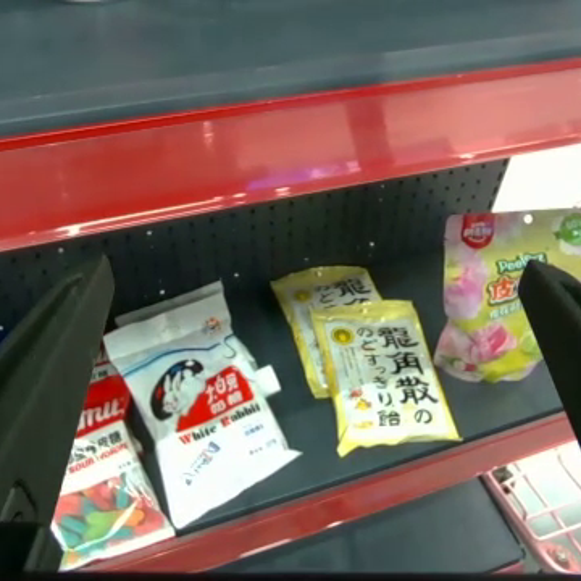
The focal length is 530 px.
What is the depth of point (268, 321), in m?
0.648
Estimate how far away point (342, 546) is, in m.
0.830
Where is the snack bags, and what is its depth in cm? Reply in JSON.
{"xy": [386, 372], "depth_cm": 57.8}
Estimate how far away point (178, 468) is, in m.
0.503
